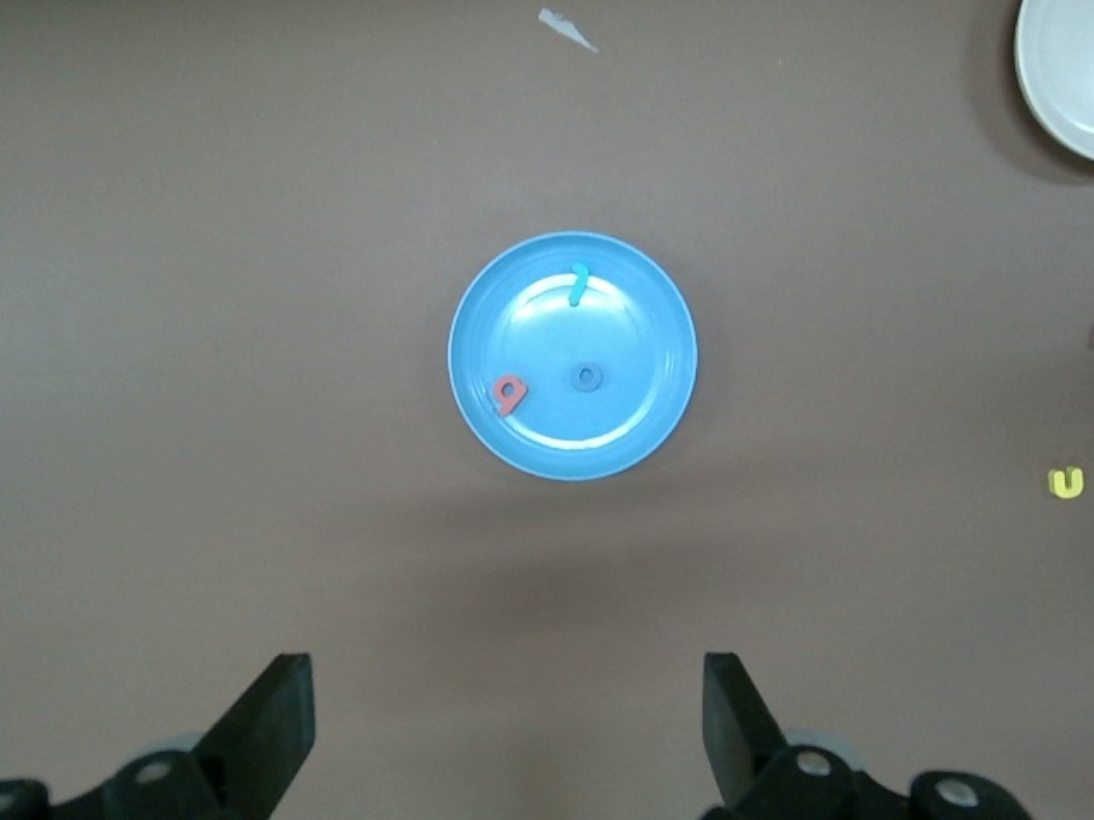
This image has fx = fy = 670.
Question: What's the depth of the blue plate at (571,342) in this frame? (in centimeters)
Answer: 54.4

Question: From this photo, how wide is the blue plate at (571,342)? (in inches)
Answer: 7.8

